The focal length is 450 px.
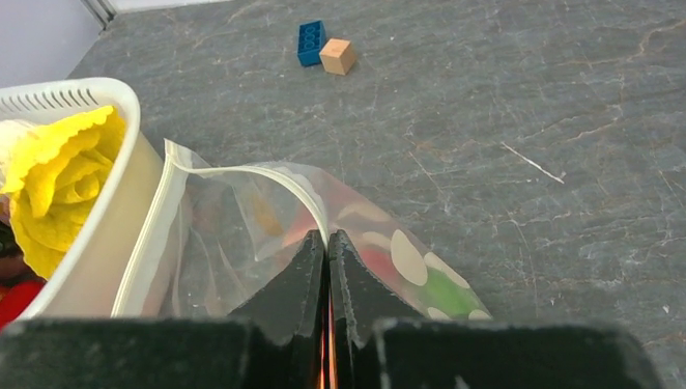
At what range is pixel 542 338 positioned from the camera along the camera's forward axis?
33mm

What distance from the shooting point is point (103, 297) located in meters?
0.347

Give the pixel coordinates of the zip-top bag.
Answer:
(226, 232)

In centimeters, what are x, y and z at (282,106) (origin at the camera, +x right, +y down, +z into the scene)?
(-7.5, -10.8, 54.7)

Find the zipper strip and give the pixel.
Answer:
(148, 223)

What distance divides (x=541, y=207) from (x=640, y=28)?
247 mm

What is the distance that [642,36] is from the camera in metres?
0.462

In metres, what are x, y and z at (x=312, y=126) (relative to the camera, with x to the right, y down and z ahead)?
(-0.036, -0.079, 0.515)

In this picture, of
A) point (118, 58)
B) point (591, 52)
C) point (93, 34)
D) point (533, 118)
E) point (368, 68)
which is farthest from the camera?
point (93, 34)

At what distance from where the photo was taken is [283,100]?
55.4cm

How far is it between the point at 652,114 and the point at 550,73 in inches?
4.01

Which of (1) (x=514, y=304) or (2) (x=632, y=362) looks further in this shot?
(1) (x=514, y=304)

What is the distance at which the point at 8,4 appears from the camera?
710mm

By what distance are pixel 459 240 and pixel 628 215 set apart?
0.437ft

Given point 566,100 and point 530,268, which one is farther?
point 566,100

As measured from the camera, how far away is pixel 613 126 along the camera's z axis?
1.353 ft

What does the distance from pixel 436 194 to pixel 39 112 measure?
1.330ft

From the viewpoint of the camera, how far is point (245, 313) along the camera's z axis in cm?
8.1

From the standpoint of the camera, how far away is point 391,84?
1.704ft
